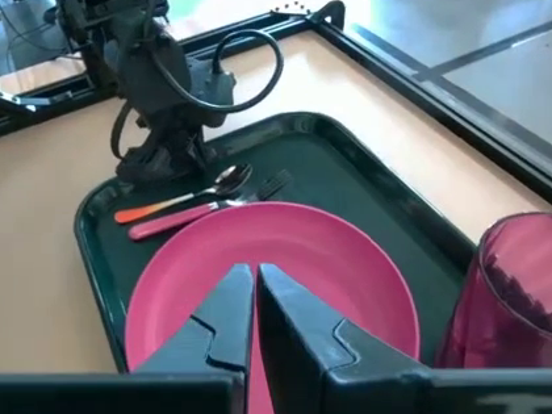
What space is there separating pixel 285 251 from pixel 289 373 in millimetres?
383

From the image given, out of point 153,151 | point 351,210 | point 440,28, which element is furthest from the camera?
point 440,28

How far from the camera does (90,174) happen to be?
1.937ft

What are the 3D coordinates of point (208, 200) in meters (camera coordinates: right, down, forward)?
(-0.085, -0.008, 0.529)

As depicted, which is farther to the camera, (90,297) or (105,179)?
(105,179)

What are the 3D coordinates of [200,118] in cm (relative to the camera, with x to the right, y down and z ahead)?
(-7.6, -8.7, 42.1)

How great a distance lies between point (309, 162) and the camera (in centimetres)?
58.8

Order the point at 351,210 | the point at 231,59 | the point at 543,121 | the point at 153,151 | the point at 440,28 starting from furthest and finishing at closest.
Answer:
the point at 440,28
the point at 543,121
the point at 231,59
the point at 351,210
the point at 153,151

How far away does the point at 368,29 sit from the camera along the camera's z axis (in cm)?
278.8

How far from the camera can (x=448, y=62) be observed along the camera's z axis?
2.46m

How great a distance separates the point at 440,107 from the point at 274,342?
0.61 metres

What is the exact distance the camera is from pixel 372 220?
1.698ft

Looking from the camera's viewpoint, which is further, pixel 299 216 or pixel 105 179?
pixel 105 179

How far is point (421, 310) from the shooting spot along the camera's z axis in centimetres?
44.3

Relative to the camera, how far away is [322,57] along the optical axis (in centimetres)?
77.3

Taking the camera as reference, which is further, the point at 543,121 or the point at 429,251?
the point at 543,121

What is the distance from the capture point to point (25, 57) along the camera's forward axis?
234.8cm

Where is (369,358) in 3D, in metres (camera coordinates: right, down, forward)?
(0.014, 0.022, 0.065)

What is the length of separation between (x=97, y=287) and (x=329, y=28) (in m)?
0.64

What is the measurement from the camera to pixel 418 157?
0.59 meters

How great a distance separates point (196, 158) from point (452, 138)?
349 mm

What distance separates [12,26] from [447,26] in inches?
105.71

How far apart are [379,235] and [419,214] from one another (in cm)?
5.0
